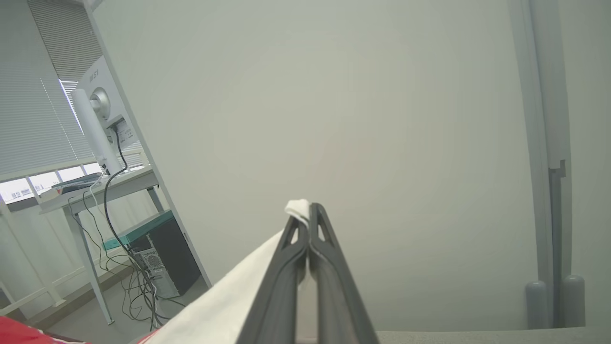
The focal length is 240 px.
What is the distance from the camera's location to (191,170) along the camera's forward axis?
0.643 meters

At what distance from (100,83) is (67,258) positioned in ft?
4.115

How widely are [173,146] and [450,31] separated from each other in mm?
673

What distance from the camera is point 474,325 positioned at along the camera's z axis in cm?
54.3

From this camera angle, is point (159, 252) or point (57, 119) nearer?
point (159, 252)

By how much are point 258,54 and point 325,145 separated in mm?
242

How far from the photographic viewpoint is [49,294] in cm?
123.7

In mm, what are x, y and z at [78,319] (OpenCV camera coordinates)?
(-1222, 816, 1201)

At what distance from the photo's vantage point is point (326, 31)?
448 mm

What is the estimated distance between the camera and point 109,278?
144.4 cm

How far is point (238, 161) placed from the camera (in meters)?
0.594

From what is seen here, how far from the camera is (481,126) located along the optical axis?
1.410 ft

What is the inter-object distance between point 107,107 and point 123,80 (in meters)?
0.254

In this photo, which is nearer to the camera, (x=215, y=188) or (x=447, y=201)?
(x=447, y=201)

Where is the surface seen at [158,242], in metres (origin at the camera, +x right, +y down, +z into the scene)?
(-0.686, 0.344, 1.101)

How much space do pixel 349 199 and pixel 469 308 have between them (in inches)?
15.39

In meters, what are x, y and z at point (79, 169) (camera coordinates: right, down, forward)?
(-1.460, -0.003, 1.480)

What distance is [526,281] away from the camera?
1.586 feet

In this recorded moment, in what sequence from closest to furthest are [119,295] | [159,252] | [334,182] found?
[334,182] < [159,252] < [119,295]

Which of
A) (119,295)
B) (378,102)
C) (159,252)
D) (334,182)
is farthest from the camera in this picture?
(119,295)

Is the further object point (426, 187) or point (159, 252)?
point (159, 252)

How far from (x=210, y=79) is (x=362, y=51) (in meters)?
0.341

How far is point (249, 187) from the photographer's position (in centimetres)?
61.3
